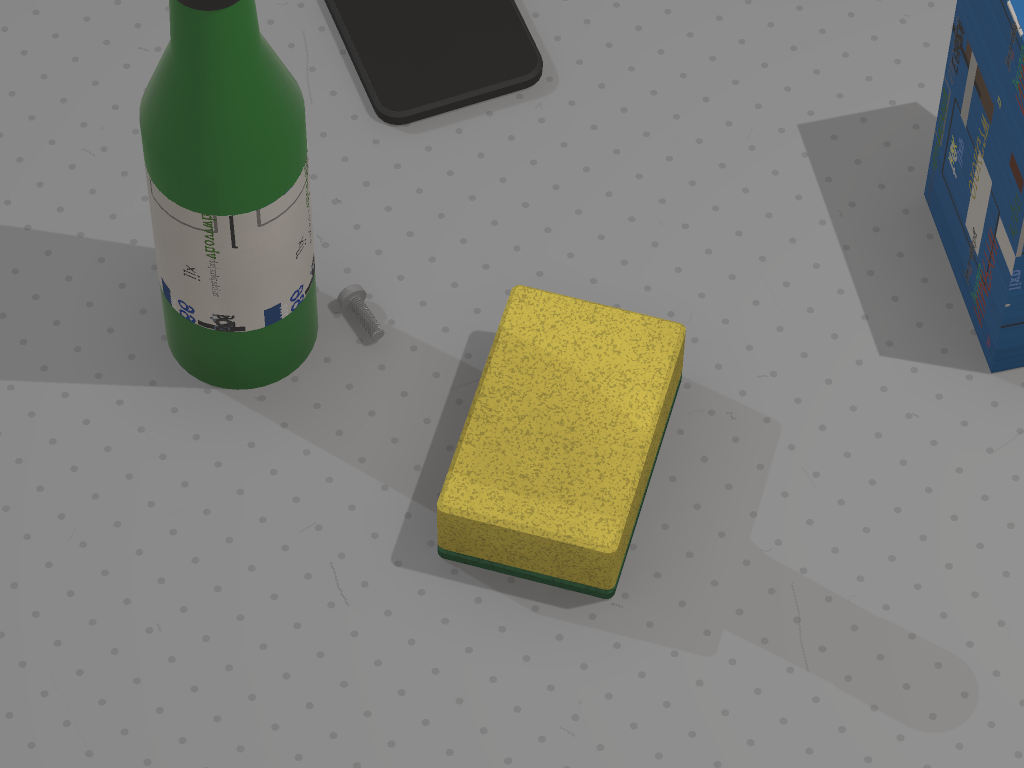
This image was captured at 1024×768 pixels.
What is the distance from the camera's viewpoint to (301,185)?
136.2 centimetres

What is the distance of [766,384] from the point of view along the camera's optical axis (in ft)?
4.742

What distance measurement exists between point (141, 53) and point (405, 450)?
0.733ft

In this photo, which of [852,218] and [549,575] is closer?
[549,575]

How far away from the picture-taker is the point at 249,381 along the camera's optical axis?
1438mm

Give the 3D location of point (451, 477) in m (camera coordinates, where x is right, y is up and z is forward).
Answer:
(-0.022, -0.035, 1.378)

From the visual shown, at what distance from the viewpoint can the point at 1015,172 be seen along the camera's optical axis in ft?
4.465

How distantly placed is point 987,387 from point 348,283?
25.5 cm

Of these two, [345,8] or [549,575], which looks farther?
[345,8]

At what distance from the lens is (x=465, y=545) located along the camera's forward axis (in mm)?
1387

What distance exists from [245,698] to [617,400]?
179mm

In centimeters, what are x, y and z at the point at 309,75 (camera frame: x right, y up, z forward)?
(-8.3, 12.7, 152.7)

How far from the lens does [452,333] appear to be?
4.781ft

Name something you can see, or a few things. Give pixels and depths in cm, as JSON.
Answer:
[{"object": "sponge", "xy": [561, 441], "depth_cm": 138.7}]

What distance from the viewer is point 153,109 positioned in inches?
52.23

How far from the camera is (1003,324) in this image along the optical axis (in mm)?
1420

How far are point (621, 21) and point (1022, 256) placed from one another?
0.240 metres
